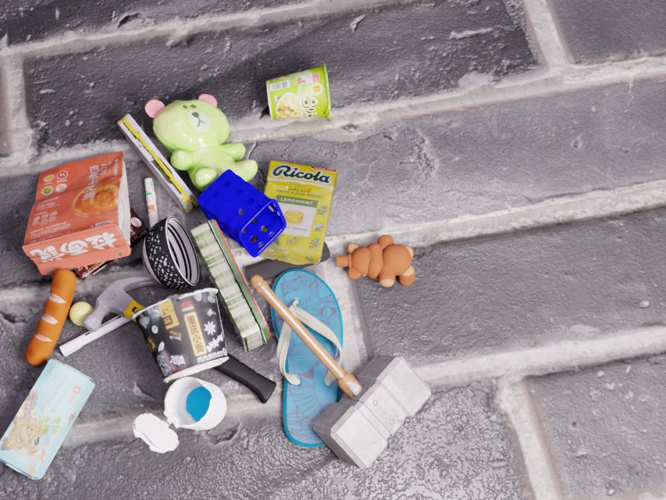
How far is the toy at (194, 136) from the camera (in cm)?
125.3
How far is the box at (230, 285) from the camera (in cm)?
115.8
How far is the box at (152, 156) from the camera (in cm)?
126.4
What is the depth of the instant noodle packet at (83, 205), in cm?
121.7
